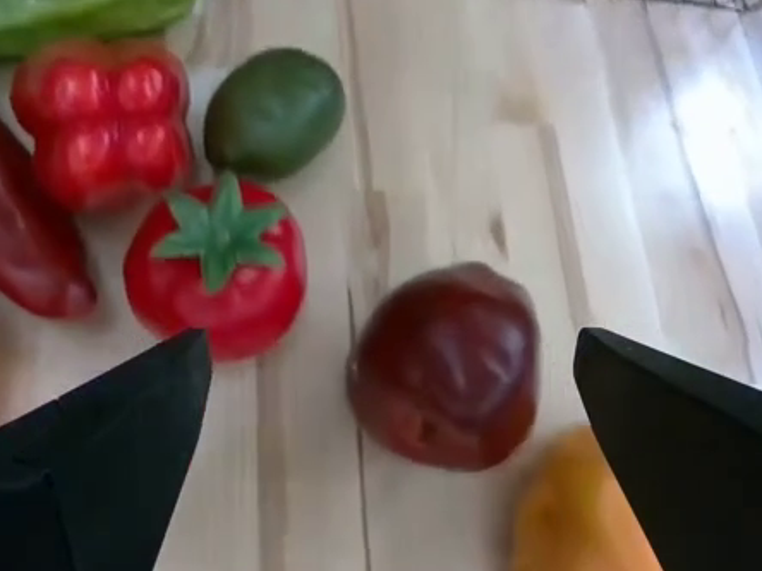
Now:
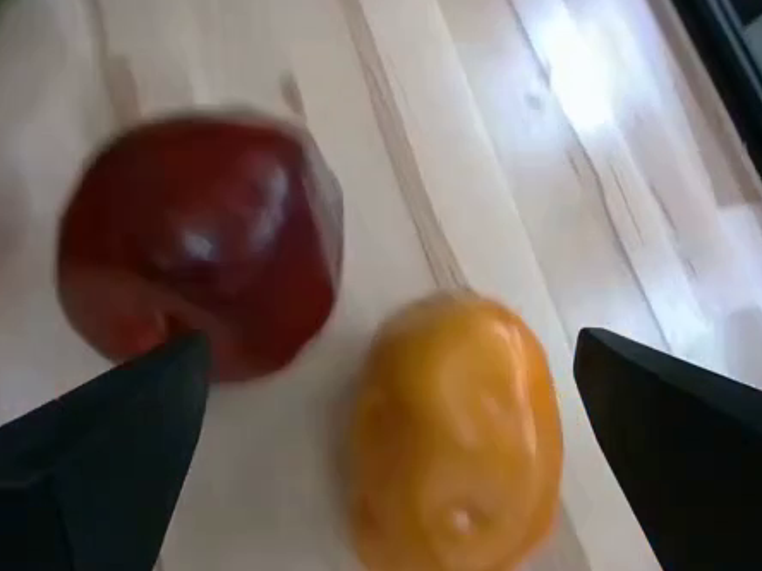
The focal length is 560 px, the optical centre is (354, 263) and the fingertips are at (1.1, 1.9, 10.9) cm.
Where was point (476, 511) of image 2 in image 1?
out of view
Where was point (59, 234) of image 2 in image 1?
[358, 349]
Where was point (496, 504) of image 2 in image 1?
out of view
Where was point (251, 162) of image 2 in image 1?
[499, 327]
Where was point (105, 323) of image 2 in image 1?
[382, 418]
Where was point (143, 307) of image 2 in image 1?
[413, 415]
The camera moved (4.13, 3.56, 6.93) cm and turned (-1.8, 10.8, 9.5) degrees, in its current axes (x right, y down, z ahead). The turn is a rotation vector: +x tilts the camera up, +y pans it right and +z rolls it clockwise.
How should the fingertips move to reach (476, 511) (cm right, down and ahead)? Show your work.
In image 1: out of view, so can't triangulate
Depth ≈ 13.8 cm
Right of the camera = (x - centre x) · depth / focal length = (476 - 354) · 13.8 / 560 = 3.0 cm
Down from the camera = (y - centre y) · depth / focal length = (511 - 263) · 13.8 / 560 = 6.1 cm
Offset = (right, down, depth) - fingertips = (3.0, 6.1, 13.8) - (1.1, 1.9, 10.9) = (1.9, 4.2, 2.9) cm
Between the fingers? no
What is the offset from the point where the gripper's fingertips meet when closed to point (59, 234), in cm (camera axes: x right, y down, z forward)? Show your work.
In image 1: (358, 349)
Lens distortion: small
Corrected for the turn = (358, 349) rotated by (1.8, -10.8, -9.5) degrees = (265, 339)
Disparity in x = 265 - 59 = 206 px
Pixels from centre = 265 - 354 = -89 px
Depth = (focal length · move right - pixels from centre · move ahead) / disparity = (560 · 4.13 - (-89) · 6.93) / 206 = (2312.8 - (-616.77)) / 206 = 2929.57 / 206 = 14.2 cm
Right of the camera = (x - centre x) · depth / focal length = (59 - 354) · 14.2 / 560 = -7.5 cm
Down from the camera = (y - centre y) · depth / focal length = (234 - 263) · 14.2 / 560 = -0.7 cm
Offset = (right, down, depth) - fingertips = (-7.5, -0.7, 14.2) - (1.1, 1.9, 10.9) = (-8.6, -2.6, 3.3) cm
Between the fingers? no
